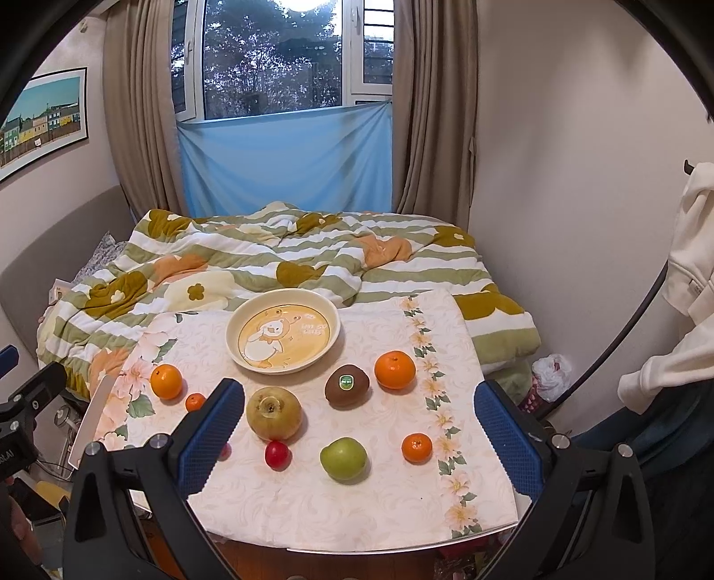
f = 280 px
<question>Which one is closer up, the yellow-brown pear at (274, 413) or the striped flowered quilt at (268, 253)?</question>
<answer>yellow-brown pear</answer>
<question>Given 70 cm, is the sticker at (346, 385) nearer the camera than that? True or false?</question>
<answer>true</answer>
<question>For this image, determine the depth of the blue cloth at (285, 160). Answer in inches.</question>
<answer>55.8</answer>
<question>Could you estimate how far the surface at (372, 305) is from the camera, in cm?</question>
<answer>55.7</answer>
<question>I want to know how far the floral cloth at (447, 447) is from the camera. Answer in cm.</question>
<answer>31.1</answer>
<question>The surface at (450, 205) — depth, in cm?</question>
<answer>147.5</answer>
